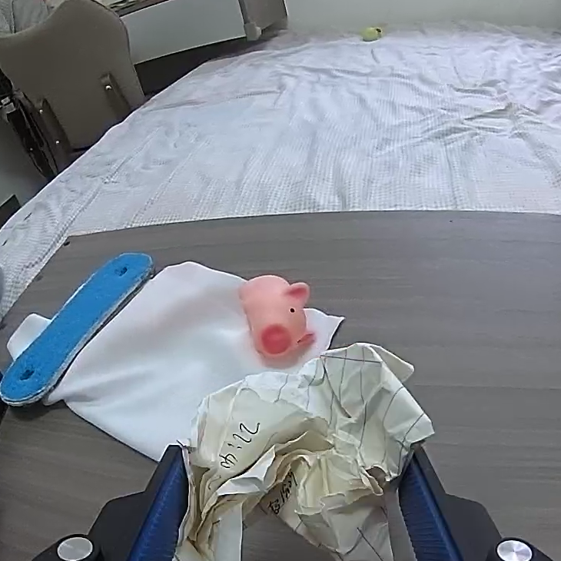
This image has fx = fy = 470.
If the pink toy pig @ column 272, row 303 stays put, does the paper @ column 306, row 445 need a nudge closer to the camera or farther from the camera to meet it?
a: closer b: farther
=> b
Measured against the blue sponge @ column 41, row 365, does the white cloth @ column 177, row 344 sit left or right in the frame?
a: right b: left
=> a
Is the blue sponge @ column 41, row 365 farther from the camera than the paper @ column 306, row 445? Select farther if so, closer if not.
a: farther b: closer
=> a
Looking at the picture, would you say the paper @ column 306, row 445 is left or right of the blue sponge @ column 41, row 365?
a: right b: left
=> a
does moving the paper @ column 306, row 445 to the white cloth @ column 177, row 344 mean bringing it closer to the camera or farther from the camera?
a: closer b: farther
=> b
Please say whether the pink toy pig @ column 272, row 303 is narrow enough for gripper fingers that open to 1.4cm.
a: No b: Yes
=> a
